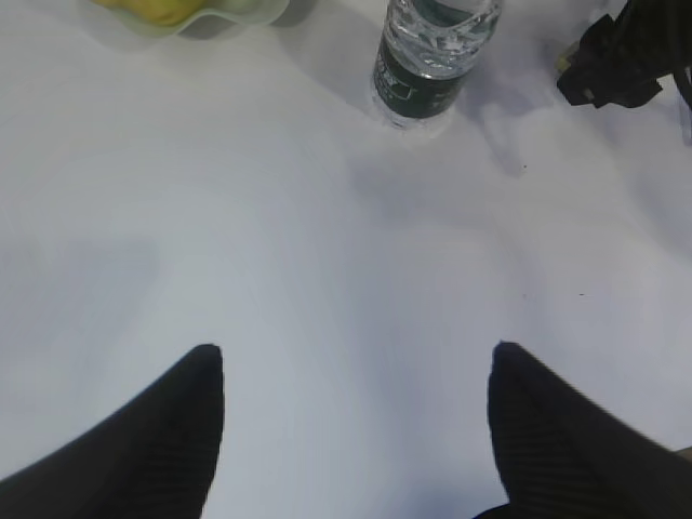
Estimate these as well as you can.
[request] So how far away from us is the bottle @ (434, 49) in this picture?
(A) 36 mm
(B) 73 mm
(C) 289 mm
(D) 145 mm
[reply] C
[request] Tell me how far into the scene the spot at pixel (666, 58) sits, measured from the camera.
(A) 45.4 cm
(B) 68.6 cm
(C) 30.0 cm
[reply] C
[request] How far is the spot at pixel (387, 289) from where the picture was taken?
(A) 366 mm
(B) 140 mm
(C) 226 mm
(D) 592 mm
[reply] A
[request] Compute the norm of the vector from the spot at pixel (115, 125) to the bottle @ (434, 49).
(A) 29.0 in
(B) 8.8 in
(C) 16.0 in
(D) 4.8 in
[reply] B
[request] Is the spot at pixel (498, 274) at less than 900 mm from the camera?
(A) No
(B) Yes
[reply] B
